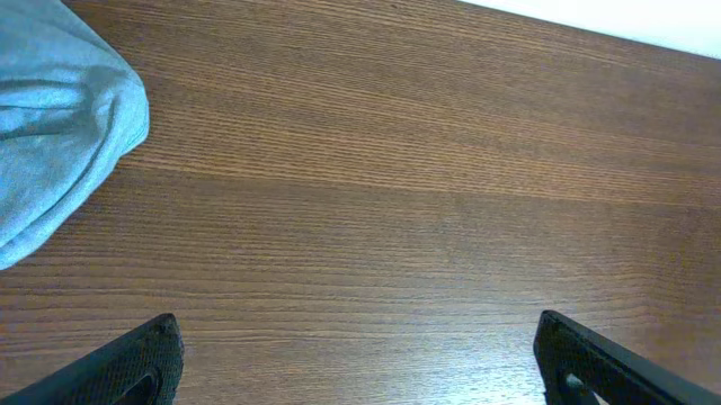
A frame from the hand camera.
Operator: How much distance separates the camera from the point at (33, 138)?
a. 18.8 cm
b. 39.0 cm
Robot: a
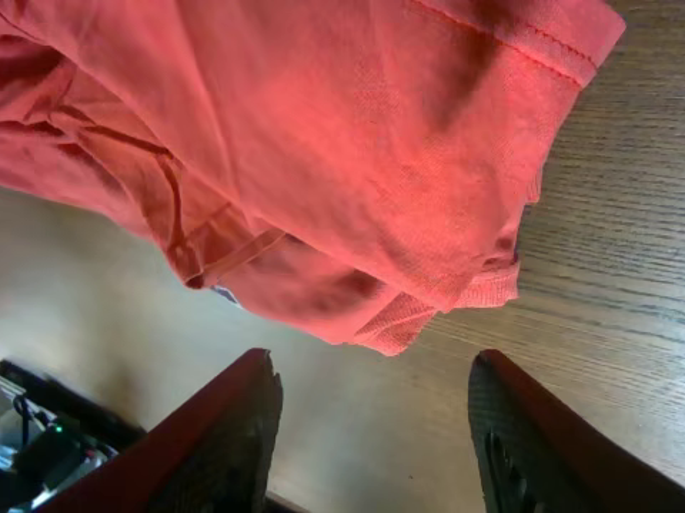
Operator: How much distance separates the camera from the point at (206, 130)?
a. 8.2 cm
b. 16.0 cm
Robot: b
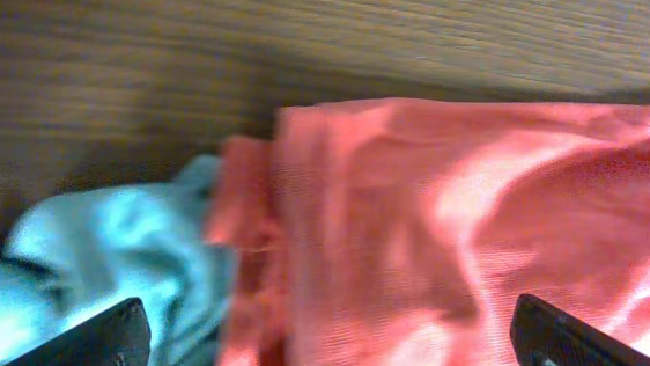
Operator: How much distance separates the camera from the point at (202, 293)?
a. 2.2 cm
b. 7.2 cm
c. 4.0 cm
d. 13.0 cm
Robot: d
